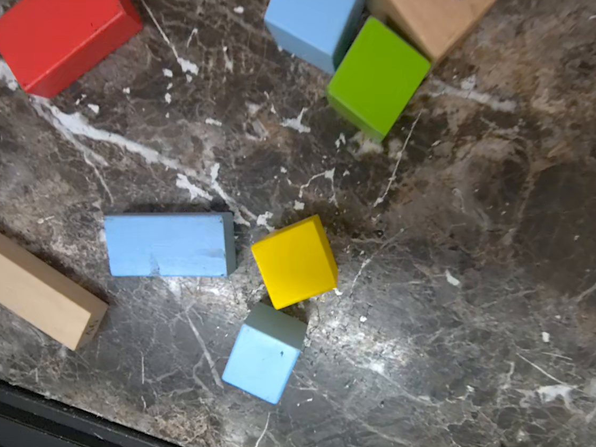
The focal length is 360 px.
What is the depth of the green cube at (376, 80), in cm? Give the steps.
Actual span ≈ 2.9 cm
Edge pixels: (344, 59), (408, 101)
Span in the image = √((408 − 344)² + (101 − 59)²) = 77 px
Distance = focal length × actual span ÷ span in the image = 360 × 2.9 ÷ 77 = 13.6 cm
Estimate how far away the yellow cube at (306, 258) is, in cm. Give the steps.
Actual span ≈ 3.2 cm
Edge pixels: (262, 276), (331, 249)
Span in the image = √((331 − 262)² + (276 − 249)²) = 74 px
Distance = focal length × actual span ÷ span in the image = 360 × 3.2 ÷ 74 = 15.6 cm
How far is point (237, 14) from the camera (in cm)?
16.4
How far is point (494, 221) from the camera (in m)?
0.175
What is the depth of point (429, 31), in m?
0.134
